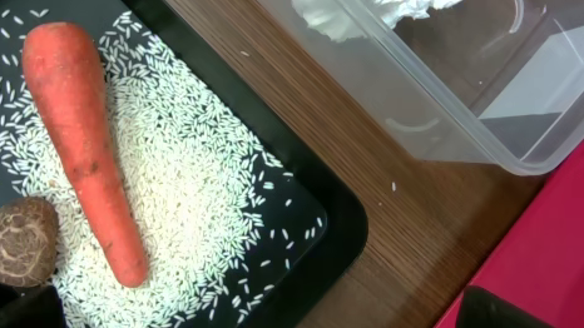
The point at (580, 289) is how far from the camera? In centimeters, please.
31.5
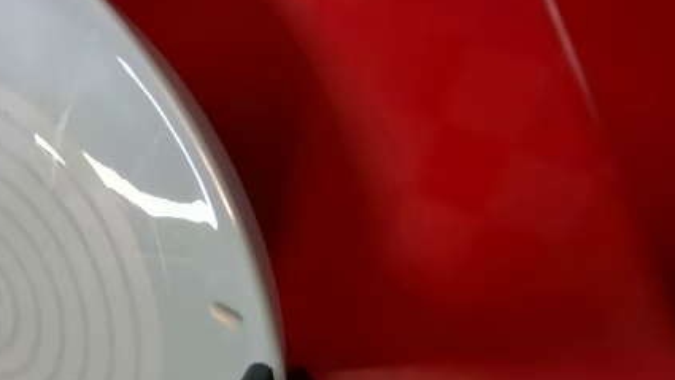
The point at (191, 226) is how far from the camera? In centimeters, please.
10.0
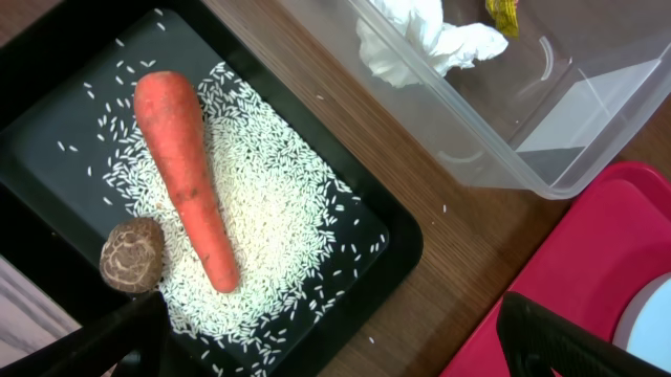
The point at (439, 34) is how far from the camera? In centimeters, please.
23.3
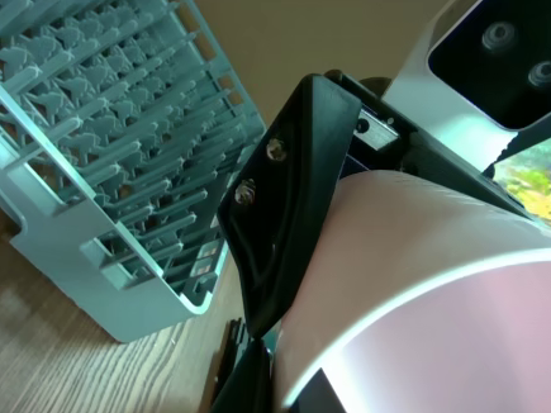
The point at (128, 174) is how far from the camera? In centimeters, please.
52.0
